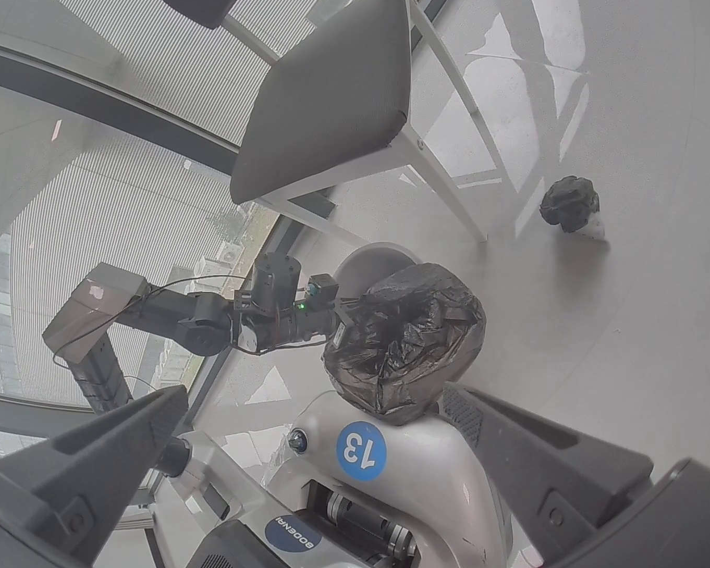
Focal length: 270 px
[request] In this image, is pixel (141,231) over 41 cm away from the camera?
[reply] yes
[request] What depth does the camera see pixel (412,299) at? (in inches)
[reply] about 16.6 in
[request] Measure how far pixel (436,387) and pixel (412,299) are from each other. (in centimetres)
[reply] about 13.8 cm
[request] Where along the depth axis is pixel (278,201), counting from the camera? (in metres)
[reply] about 0.511 m
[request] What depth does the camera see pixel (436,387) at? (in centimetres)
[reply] about 39.5 cm
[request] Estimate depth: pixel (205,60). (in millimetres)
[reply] about 523 mm
